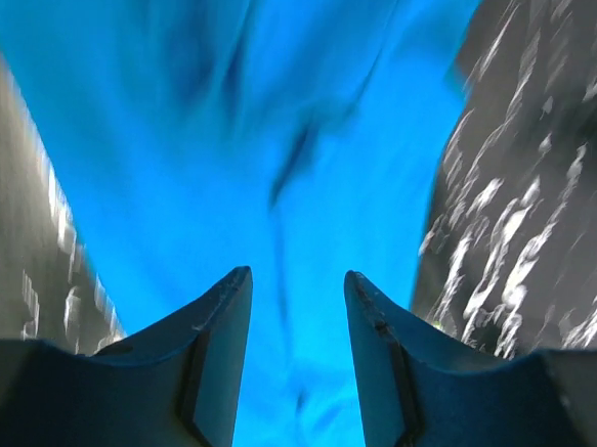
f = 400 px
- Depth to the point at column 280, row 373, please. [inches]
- around 11.2 in
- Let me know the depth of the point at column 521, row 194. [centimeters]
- around 29.1 cm
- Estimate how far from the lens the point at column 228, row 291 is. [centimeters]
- around 11.6 cm
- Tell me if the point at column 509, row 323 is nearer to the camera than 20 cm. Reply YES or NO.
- NO
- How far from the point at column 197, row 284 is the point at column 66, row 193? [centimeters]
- around 8.3 cm
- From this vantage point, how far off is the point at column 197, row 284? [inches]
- around 9.0 in
